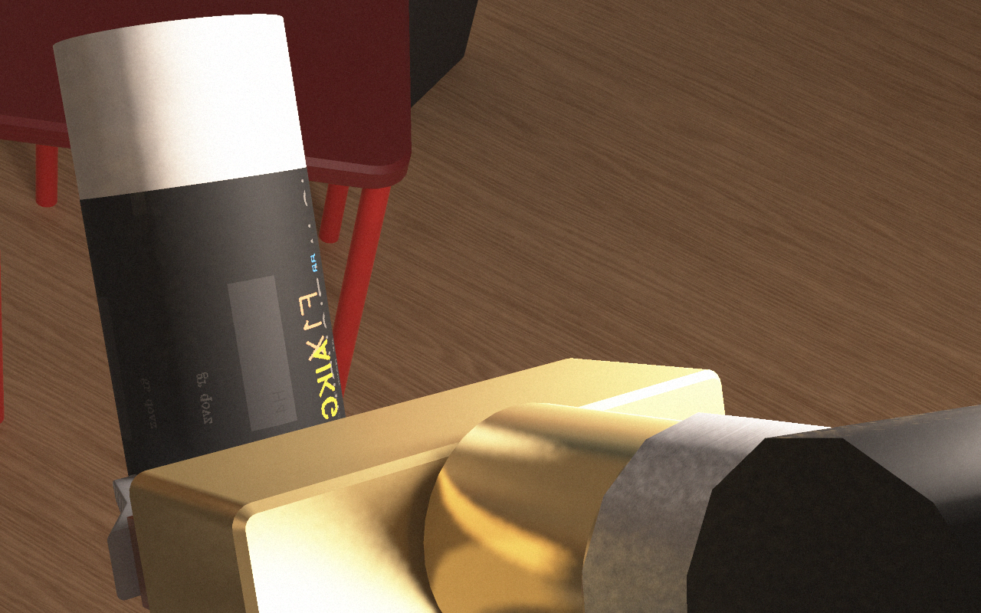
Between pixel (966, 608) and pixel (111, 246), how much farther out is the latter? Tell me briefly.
Something like 0.21 m.

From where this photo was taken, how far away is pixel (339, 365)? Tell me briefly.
Somewhere near 1.60 m.

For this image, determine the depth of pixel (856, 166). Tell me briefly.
I'd estimate 2.40 m.

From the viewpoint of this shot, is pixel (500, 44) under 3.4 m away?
yes

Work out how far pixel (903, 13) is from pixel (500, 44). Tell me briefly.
I get 0.89 m.

